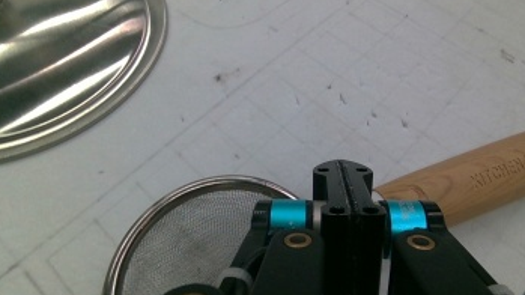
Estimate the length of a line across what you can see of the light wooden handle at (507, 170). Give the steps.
Physical span ≈ 2.2 cm
Edge pixels: (497, 142), (517, 197)
Span in pixels = √((517 − 497)² + (197 − 142)²) = 59 px
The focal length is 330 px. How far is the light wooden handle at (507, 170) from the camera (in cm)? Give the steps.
Distance = focal length × physical span / span in pixels = 330 × 2.2 / 59 = 12.3 cm
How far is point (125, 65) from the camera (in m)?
0.153
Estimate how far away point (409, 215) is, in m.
0.076
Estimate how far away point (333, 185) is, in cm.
8.4
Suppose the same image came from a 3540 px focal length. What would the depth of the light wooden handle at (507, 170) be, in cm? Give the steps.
Distance = focal length × physical span / span in pixels = 3540 × 2.2 / 59 = 132.0 cm
